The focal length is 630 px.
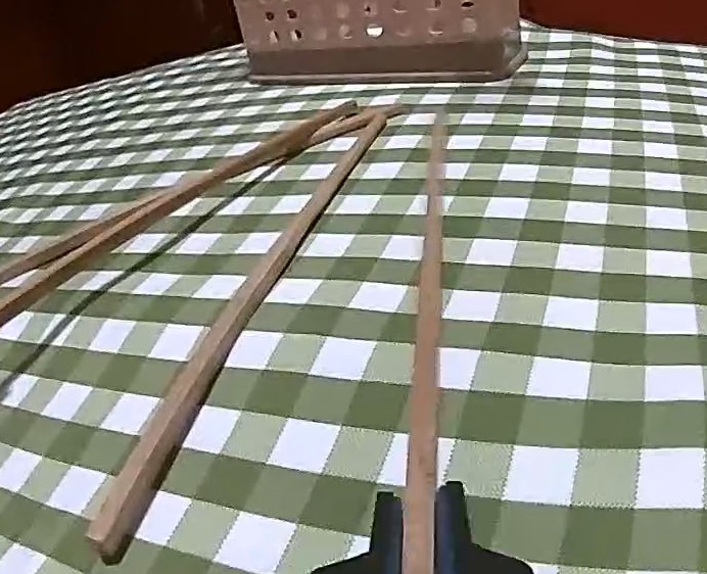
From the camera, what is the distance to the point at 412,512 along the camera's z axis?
120mm

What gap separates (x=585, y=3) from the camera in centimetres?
60.5

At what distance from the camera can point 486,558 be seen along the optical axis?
3.72 inches

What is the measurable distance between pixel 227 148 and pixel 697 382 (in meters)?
0.257

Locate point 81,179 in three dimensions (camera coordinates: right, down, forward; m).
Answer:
(-0.162, -0.066, 0.345)

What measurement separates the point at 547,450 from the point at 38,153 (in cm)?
42.4

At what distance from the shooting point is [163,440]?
152mm

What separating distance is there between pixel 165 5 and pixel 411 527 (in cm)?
88.9

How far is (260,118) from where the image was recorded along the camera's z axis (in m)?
0.351

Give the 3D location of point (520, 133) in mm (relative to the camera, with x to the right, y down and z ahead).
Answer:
(74, -71, 273)

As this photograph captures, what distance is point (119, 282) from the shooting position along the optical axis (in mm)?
231

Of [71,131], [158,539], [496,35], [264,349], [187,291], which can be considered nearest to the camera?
[158,539]

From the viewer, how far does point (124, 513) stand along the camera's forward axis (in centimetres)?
13.4

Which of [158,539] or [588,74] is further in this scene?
[588,74]

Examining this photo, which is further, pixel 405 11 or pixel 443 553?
pixel 405 11

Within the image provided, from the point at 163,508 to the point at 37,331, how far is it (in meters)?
0.113

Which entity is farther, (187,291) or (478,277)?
(187,291)

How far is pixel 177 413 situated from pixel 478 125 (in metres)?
0.199

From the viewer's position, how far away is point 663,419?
130 millimetres

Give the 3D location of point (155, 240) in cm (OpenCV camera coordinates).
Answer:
(-8.3, -2.1, 25.5)

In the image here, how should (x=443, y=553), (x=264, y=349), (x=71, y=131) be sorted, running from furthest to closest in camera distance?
(x=71, y=131)
(x=264, y=349)
(x=443, y=553)

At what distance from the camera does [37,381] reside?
19.4 centimetres

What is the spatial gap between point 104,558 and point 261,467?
0.149 ft
